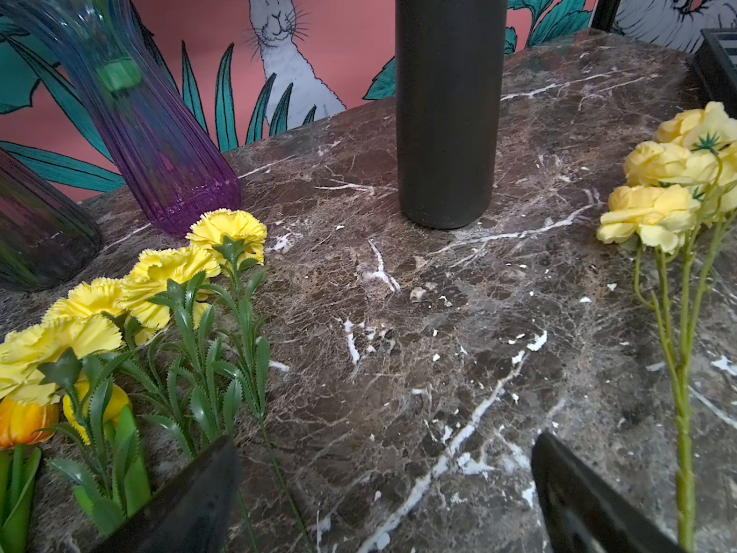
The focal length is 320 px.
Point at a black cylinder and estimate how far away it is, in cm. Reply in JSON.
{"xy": [451, 33], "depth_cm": 21.4}
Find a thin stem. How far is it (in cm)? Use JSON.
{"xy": [279, 472], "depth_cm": 20.6}
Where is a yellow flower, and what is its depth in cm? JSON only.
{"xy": [235, 225], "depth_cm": 29.3}
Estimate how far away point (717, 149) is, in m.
0.30
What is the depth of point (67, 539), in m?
0.20
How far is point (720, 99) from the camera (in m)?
0.39
